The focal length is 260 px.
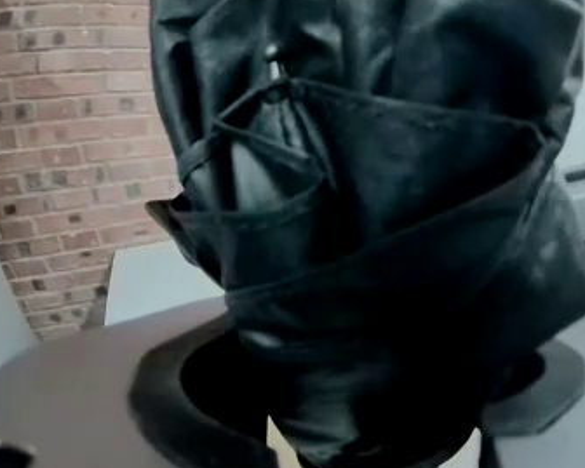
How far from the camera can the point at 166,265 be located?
727mm

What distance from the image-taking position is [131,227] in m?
0.77

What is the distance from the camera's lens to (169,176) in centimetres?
76.4

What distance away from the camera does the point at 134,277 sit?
0.67 meters

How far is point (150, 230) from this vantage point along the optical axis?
0.80m

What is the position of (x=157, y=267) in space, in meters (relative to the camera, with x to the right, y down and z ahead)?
(-0.359, 0.096, 0.717)

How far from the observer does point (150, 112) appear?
66.1 centimetres

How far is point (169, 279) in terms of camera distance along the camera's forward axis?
2.216 feet

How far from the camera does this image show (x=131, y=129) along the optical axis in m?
0.66

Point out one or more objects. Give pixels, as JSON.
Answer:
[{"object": "umbrella", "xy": [382, 180]}]
